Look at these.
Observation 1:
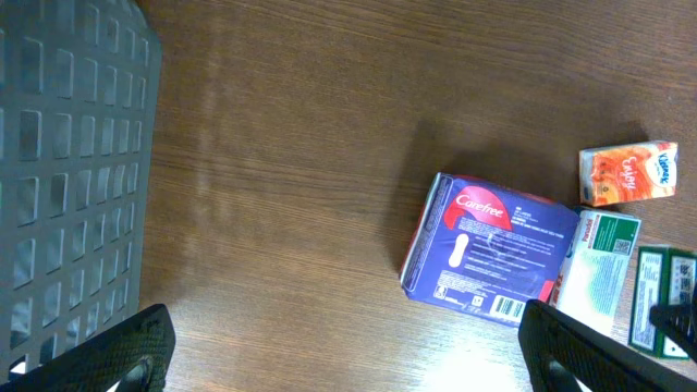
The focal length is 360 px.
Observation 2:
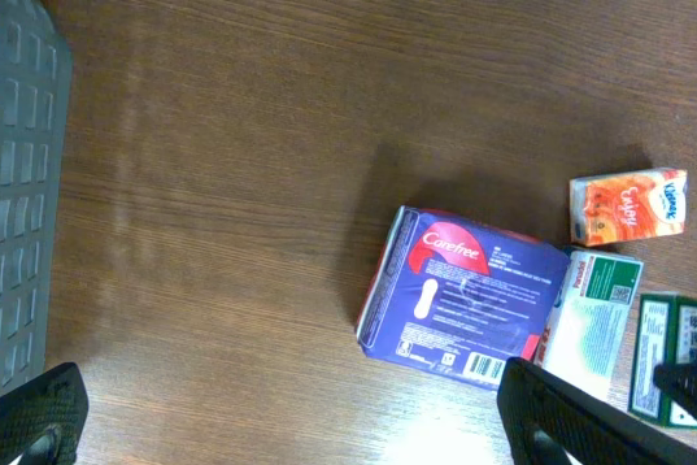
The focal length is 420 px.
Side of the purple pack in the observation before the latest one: right.
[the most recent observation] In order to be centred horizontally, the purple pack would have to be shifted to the left.
